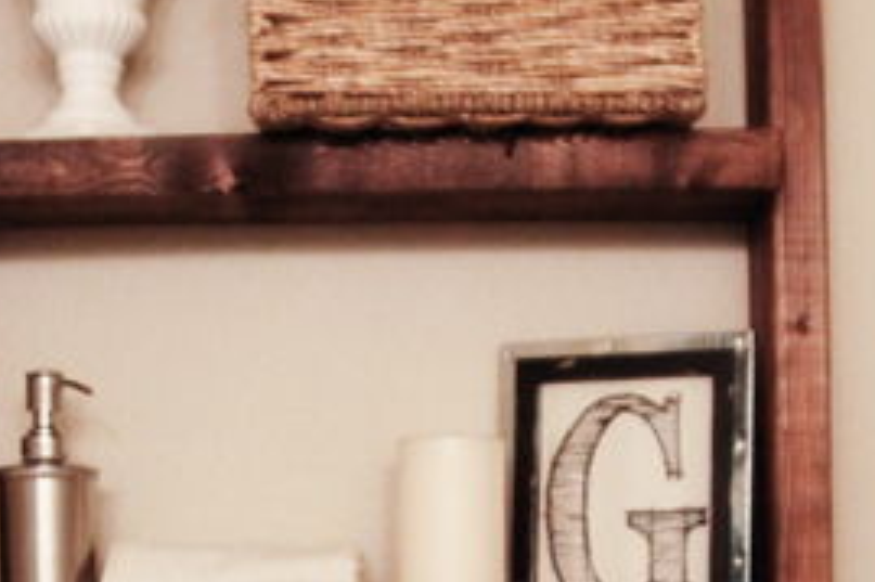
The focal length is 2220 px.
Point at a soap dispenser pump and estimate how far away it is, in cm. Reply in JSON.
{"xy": [47, 554], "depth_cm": 135.0}
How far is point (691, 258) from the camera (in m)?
1.465
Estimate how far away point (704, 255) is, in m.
1.464
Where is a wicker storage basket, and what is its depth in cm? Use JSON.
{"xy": [473, 14], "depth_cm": 128.6}
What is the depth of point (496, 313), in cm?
146.5
